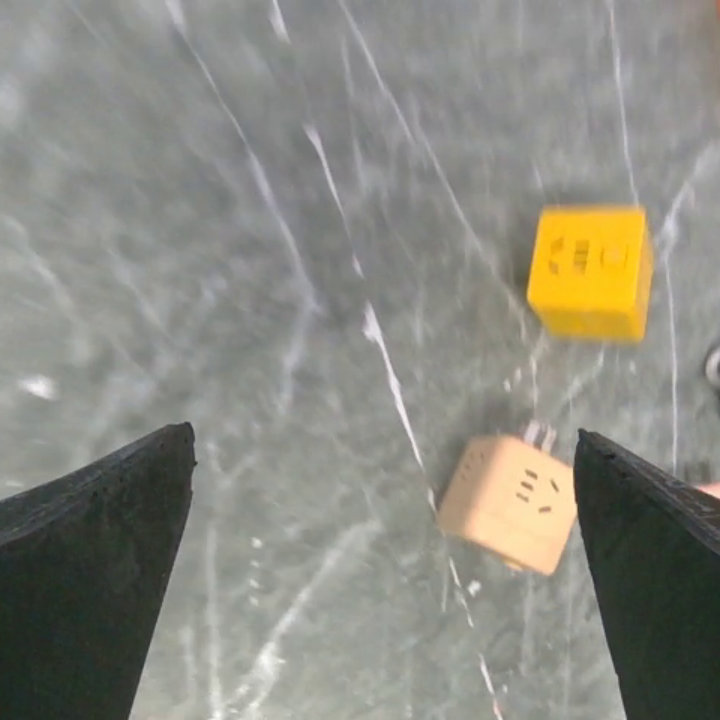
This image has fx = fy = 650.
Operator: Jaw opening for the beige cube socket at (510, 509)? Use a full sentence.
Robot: Measured across, the beige cube socket at (510, 509) comes to 6.8 cm.
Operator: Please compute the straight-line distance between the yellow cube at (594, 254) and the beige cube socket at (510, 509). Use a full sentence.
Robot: Going straight from the yellow cube at (594, 254) to the beige cube socket at (510, 509) covers 14.6 cm.
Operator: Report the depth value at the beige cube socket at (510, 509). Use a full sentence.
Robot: The range from the camera to the beige cube socket at (510, 509) is 33.1 cm.
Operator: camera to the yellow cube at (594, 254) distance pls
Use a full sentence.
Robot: The yellow cube at (594, 254) appears at a camera distance of 35.7 cm.
